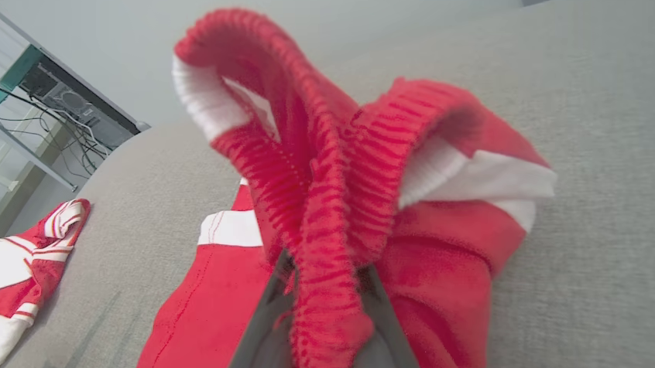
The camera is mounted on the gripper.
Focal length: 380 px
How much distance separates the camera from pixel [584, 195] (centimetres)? Roughly 16.2 cm from the viewpoint.
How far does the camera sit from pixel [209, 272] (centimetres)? Its depth is about 24.5 cm.
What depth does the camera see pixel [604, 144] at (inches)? 6.8 in.
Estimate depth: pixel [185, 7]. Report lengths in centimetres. Roughly 69.0 cm.
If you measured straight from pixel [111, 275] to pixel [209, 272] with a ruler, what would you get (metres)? Roughly 0.162 m in a straight line.
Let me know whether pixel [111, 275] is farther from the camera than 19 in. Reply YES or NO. NO
